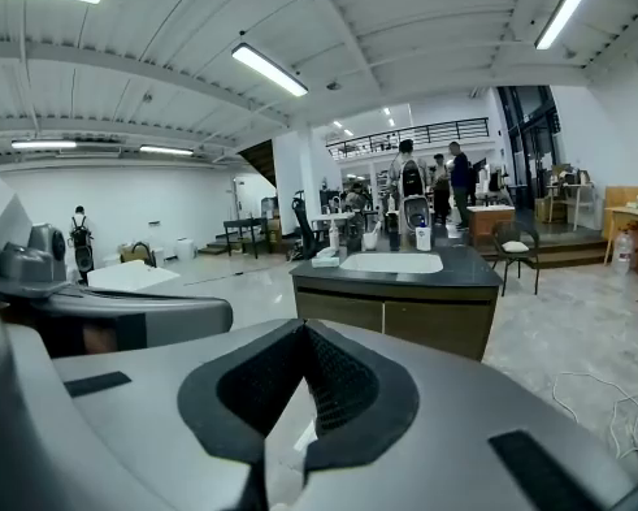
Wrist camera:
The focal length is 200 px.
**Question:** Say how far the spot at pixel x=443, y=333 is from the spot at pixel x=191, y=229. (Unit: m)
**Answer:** 5.94

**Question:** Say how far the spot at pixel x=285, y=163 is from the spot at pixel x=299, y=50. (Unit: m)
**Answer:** 2.57

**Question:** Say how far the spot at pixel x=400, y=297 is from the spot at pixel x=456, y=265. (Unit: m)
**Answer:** 0.28

